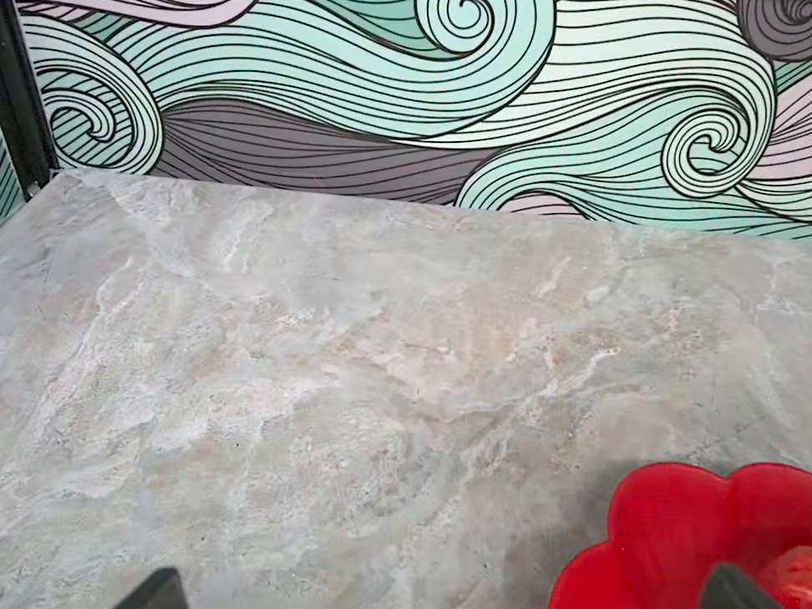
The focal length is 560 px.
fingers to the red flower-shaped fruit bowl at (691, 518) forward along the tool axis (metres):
0.160
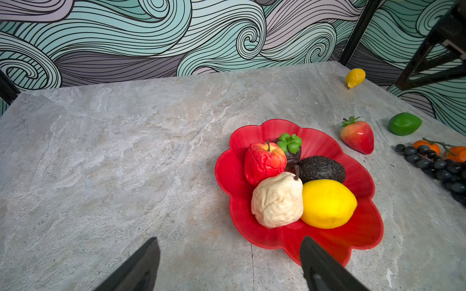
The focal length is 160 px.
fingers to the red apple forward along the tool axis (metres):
0.161
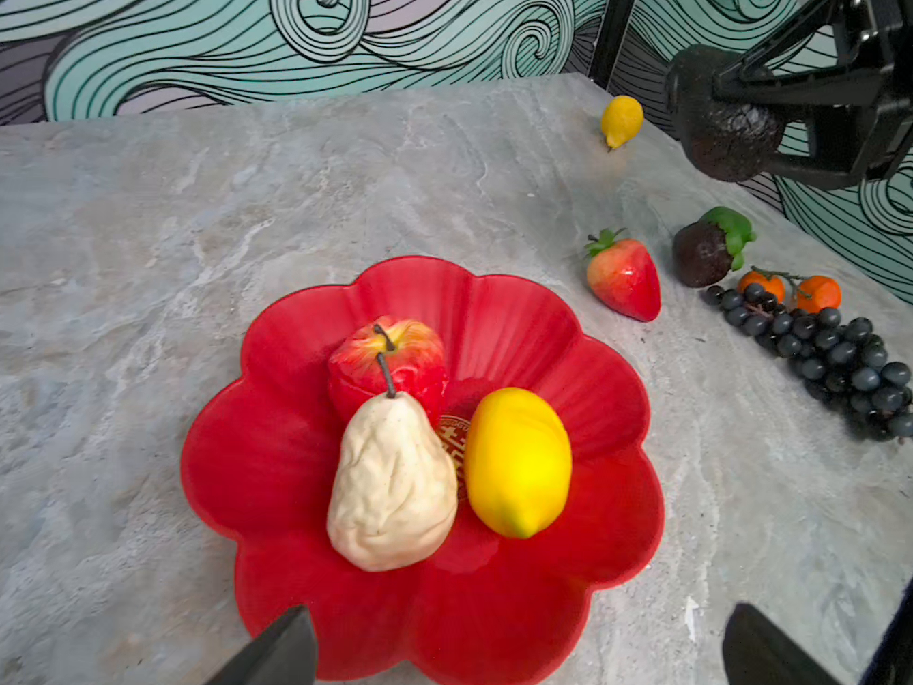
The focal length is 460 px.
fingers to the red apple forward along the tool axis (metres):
0.170
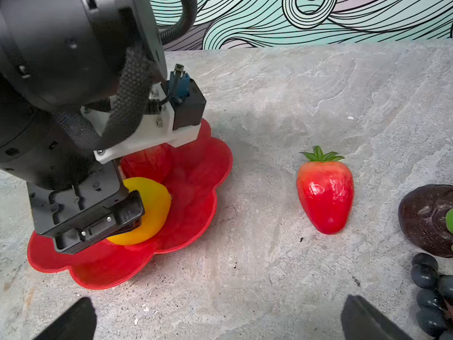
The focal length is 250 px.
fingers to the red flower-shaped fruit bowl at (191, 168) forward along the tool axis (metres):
0.260
